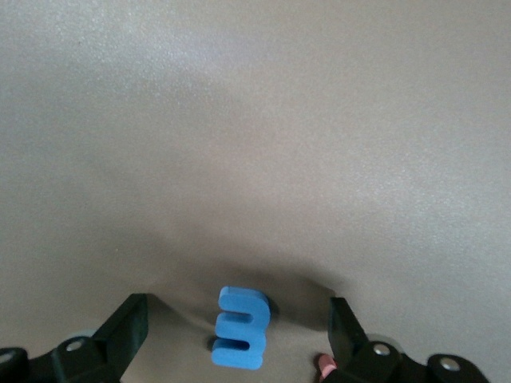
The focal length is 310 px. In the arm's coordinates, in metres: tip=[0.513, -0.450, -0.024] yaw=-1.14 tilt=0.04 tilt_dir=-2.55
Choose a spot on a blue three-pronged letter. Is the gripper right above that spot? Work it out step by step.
Blue three-pronged letter: pixel (240, 329)
Spot straight below the gripper: (238, 311)
Offset right in the picture ≈ 0.002 m
Offset up in the picture ≈ 0.005 m, after correcting for the viewing angle (in raw pixels, the point is below the landing spot)
Picture right, in the arm's axes = (cos(yaw), sin(yaw)) = (cos(-1.14), sin(-1.14)) = (0.418, -0.909)
Picture up, in the arm's axes = (-sin(yaw), cos(yaw)) = (0.909, 0.418)
Move = offset right × picture right + offset up × picture up = 0.002 × (0.418, -0.909) + 0.005 × (0.909, 0.418) = (0.005, 0.000) m
Target = tip + move = (0.513, -0.450) + (0.005, 0.000) = (0.518, -0.450) m
Length of the move = √(0.005² + 0.000²) = 0.005 m
Lined up (within 0.02 m)? 0.005 < 0.02, so yes
